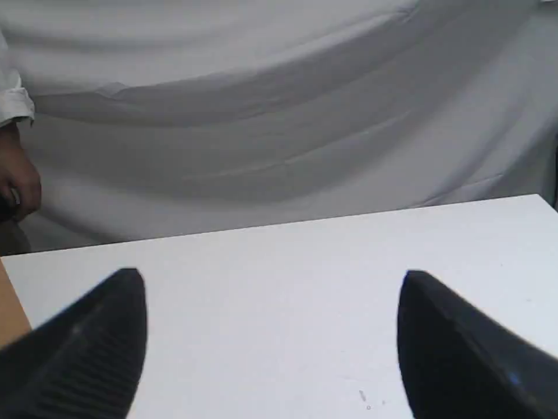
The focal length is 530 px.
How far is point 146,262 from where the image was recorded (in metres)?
0.649

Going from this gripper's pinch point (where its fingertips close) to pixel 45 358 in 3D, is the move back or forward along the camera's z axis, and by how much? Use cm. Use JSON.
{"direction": "back", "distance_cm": 4.4}

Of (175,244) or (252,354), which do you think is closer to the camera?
(252,354)

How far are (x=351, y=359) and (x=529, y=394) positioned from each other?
38.8 centimetres

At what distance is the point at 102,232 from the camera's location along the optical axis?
42.06 inches

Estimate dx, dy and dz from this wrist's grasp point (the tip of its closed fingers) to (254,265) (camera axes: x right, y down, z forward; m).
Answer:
(-0.026, 0.040, 0.479)

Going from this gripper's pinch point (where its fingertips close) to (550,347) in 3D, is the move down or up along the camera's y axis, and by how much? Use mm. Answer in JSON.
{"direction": "down", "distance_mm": 84}

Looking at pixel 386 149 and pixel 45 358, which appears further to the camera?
pixel 386 149

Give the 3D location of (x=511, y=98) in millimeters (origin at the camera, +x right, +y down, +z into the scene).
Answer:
(409, -195, 931)

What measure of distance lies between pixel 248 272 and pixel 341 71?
44.6cm

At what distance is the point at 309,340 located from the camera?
0.473 m

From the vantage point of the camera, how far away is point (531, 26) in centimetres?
88.7

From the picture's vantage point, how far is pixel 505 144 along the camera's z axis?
0.966m

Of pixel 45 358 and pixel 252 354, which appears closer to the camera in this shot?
pixel 45 358

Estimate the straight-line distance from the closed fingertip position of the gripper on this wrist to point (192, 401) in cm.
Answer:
33.9

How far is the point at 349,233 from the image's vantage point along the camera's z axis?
0.636 m

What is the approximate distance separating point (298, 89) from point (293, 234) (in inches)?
13.36

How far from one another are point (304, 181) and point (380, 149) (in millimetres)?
153

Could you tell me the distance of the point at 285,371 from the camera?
17.43 inches

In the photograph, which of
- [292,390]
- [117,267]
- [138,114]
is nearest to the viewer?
[292,390]

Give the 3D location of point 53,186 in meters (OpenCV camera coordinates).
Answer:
(-0.432, -0.044, 1.012)

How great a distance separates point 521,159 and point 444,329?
976 mm

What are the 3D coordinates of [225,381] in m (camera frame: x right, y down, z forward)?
(-0.044, 0.140, 0.443)

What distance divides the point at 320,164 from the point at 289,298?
1.599ft

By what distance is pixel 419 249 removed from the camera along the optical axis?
58.0cm

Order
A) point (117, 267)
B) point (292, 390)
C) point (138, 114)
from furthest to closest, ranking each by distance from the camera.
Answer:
point (138, 114)
point (117, 267)
point (292, 390)

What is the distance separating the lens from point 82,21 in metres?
0.846
